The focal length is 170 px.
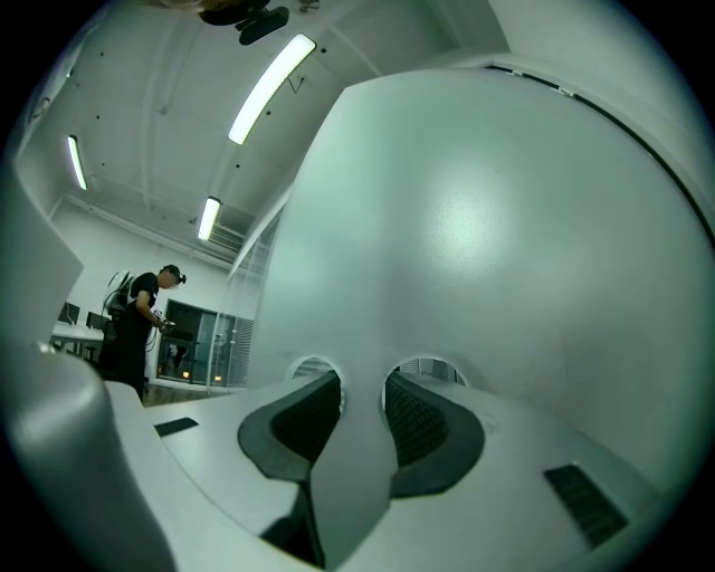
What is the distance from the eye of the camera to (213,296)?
10.604 ft

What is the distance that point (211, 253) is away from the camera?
3.153m

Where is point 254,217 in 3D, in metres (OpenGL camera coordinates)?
(-2.255, 1.485, -3.102)

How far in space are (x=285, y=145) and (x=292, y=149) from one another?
0.111 meters

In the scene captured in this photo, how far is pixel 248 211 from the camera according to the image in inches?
115.63

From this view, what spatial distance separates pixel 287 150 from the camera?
1.976 m

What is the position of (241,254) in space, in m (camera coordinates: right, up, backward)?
(-2.112, 0.586, -2.631)

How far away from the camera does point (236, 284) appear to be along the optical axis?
2118 mm

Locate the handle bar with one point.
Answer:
(361, 447)

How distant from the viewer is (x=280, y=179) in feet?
7.921

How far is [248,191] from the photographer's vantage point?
2513 mm

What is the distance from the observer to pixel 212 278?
128.15 inches

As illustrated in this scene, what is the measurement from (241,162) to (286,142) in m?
0.842
